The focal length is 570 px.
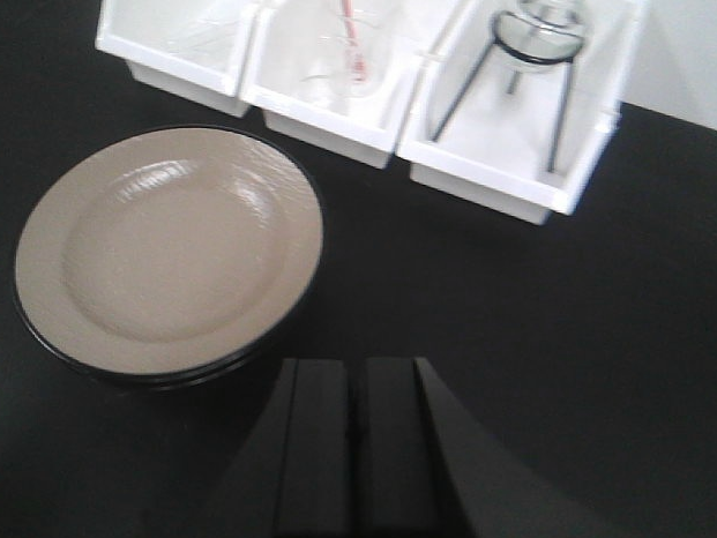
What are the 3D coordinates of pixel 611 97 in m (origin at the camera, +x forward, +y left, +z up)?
(0.469, -0.206, 0.140)

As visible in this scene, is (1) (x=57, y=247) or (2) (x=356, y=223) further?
(2) (x=356, y=223)

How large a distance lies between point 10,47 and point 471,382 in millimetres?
603

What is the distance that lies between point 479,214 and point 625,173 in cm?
16.4

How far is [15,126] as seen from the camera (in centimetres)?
56.5

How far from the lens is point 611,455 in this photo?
42.7cm

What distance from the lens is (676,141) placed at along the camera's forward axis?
1.995ft

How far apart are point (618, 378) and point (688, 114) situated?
1.098ft

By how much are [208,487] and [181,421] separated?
0.052 m

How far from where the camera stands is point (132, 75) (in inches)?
24.13

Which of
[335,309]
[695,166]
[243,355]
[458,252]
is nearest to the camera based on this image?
[243,355]

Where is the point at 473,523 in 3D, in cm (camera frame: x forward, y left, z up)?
(6.7, -1.3, -2.9)

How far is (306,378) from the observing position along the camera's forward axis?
0.351 ft

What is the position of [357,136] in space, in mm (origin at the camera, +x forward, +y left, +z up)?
(506, 1, 117)

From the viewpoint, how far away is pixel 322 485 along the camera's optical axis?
8.2 centimetres

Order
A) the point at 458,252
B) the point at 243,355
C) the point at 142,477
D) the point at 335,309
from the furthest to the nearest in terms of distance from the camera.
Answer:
1. the point at 458,252
2. the point at 335,309
3. the point at 142,477
4. the point at 243,355

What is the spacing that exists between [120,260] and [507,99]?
0.427 metres

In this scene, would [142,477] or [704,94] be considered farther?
[704,94]

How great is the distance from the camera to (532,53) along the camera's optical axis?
0.470m

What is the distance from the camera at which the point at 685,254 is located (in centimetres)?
52.9

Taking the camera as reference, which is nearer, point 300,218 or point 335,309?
point 300,218

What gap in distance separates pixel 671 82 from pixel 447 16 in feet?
0.842

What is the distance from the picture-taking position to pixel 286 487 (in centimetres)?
8.0
